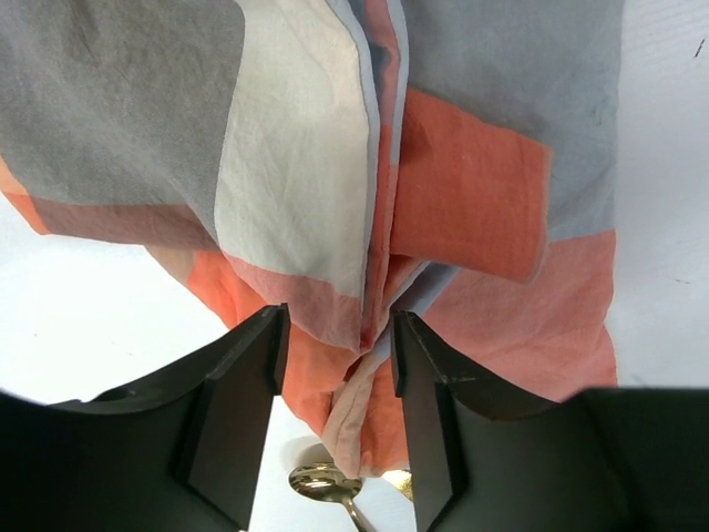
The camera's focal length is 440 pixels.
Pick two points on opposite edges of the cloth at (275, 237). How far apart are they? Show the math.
Real size ≈ 23.2 cm
Edges: (84, 237), (614, 237)
Apparent size = 614 − 84 = 530 px
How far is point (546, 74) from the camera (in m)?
0.162
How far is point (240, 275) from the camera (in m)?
0.169
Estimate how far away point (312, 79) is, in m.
0.134
